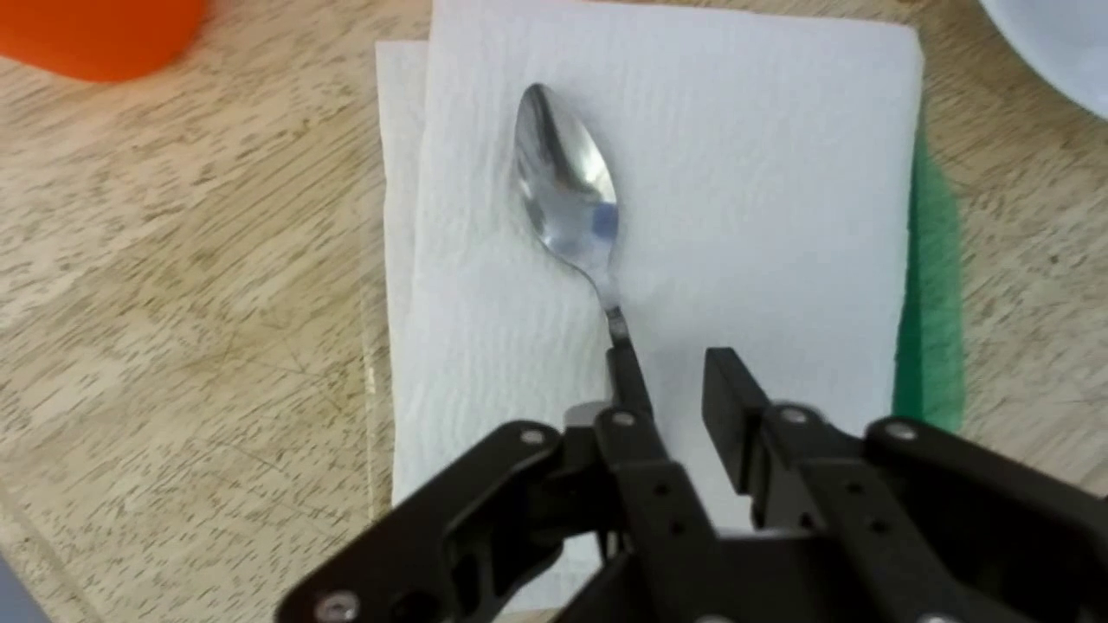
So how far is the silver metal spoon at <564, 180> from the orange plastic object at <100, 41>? 0.123 m
